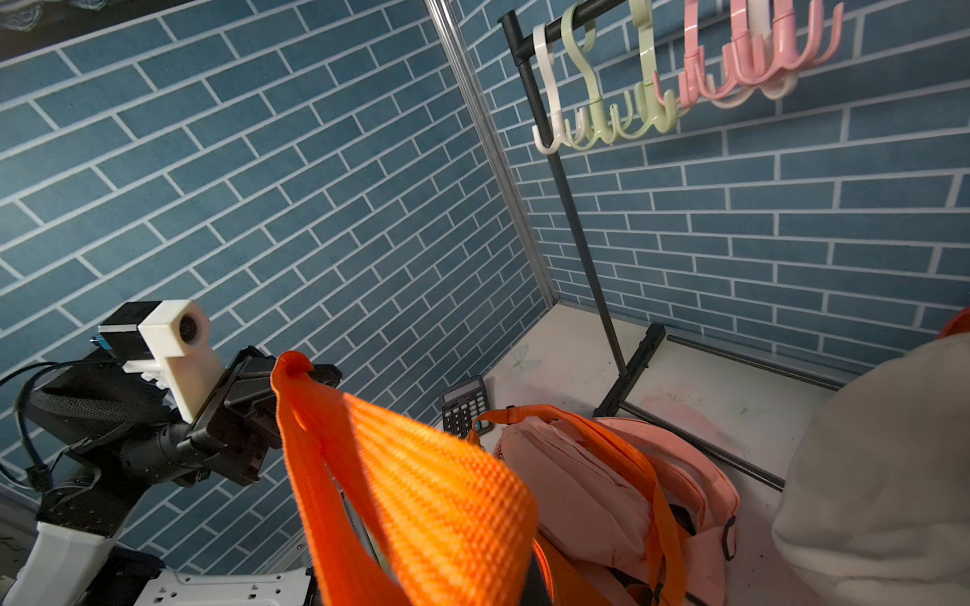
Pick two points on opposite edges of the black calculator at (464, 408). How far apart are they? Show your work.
Physical span ≈ 11.4 cm
Opposite edges: (443, 415), (489, 402)
Span in the image = √((489 - 443)² + (415 - 402)²) = 48 px
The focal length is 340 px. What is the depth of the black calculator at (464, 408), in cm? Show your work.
Distance = focal length · physical span / span in the image = 340 · 11.4 / 48 = 80.8 cm
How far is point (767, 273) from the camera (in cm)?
55.6
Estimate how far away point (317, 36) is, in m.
0.603
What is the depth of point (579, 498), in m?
0.424
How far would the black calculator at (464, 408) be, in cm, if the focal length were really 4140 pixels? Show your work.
Distance = focal length · physical span / span in the image = 4140 · 11.4 / 48 = 983.2 cm
